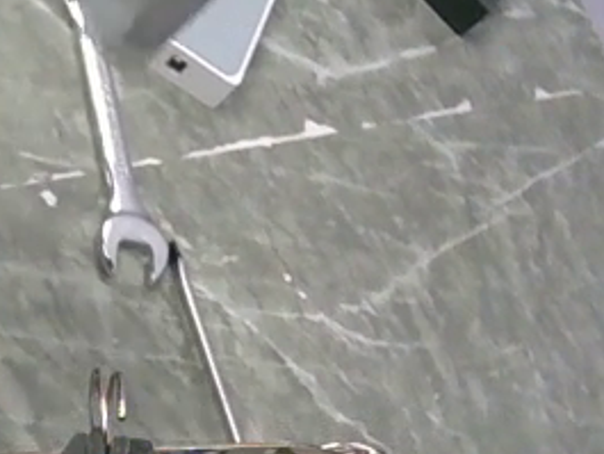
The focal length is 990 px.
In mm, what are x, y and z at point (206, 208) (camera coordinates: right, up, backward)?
(-46, 8, -464)

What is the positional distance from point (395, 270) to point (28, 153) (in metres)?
0.200

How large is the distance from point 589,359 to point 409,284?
0.130 metres

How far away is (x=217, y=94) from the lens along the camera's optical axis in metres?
0.483

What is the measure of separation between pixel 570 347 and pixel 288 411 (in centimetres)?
20.4

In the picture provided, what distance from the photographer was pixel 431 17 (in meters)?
0.626

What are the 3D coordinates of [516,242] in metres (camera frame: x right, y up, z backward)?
(0.118, -0.011, -0.586)

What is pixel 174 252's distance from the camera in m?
0.438

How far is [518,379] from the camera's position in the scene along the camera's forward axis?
0.540 meters

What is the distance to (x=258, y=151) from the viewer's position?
49.8 centimetres

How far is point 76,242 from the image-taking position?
1.361ft

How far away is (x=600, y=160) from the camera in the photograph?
0.667 metres

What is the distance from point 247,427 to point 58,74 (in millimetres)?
180

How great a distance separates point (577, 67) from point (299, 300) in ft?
1.039

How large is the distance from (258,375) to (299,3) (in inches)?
8.78

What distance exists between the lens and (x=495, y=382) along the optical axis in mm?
529

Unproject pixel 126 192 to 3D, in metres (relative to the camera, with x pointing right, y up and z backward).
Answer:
(-0.079, 0.015, -0.437)

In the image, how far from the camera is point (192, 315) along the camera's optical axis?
0.430 meters
